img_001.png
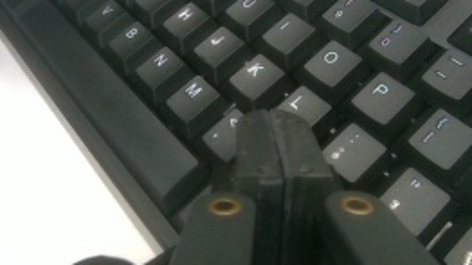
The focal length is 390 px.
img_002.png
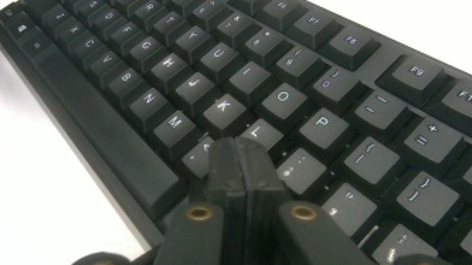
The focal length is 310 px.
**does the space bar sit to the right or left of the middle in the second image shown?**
Left

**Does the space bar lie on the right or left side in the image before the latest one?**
Left

